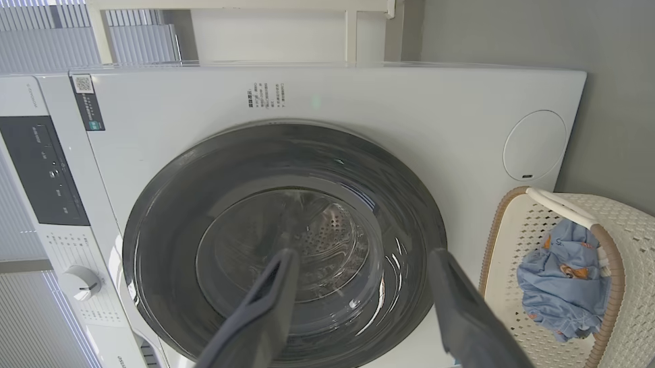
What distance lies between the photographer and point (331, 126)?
42.5cm

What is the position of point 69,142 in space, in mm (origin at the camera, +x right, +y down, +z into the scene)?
(-315, -50, 425)

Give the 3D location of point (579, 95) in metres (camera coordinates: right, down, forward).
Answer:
(0.359, -0.128, 0.457)

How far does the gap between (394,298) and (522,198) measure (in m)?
0.248

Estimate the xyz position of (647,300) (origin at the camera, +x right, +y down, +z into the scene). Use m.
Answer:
(0.325, 0.118, 0.303)

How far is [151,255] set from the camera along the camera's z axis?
0.455 metres

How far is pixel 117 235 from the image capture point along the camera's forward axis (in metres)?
0.475

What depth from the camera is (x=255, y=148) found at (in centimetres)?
39.7

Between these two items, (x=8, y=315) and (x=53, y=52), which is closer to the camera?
(x=53, y=52)

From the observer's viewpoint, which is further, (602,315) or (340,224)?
(340,224)

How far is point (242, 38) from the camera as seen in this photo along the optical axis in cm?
119.0

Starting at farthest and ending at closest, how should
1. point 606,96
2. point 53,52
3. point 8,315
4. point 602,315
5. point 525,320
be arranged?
point 8,315 > point 53,52 > point 525,320 > point 606,96 > point 602,315

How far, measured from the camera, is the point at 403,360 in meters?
0.623

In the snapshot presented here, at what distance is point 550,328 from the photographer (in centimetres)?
41.8

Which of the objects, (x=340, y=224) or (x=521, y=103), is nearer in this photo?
(x=521, y=103)

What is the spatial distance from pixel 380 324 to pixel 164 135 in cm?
43.2

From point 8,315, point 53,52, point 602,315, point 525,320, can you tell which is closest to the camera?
point 602,315

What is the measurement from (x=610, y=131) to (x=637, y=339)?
271 mm

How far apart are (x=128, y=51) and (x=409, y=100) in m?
1.100

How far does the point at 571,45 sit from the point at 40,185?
78.6 cm

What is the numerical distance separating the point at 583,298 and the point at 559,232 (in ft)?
0.287

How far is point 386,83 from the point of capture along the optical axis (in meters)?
0.422

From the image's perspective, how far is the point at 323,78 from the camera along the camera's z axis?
415 millimetres
